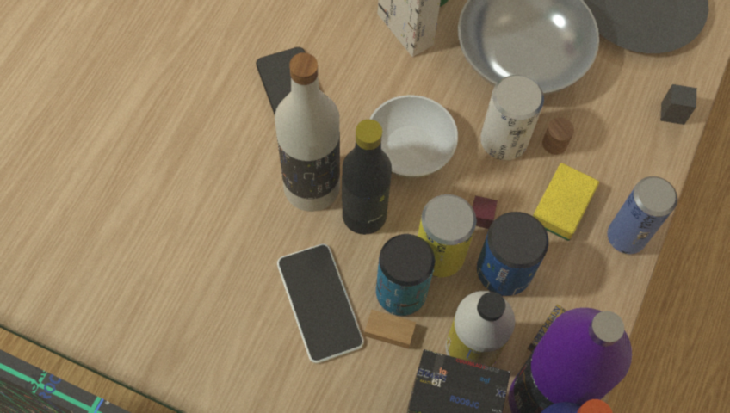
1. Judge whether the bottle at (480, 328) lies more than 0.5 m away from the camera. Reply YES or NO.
YES.
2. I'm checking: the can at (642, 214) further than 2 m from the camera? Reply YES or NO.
NO.
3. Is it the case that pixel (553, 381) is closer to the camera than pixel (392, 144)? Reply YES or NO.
YES.
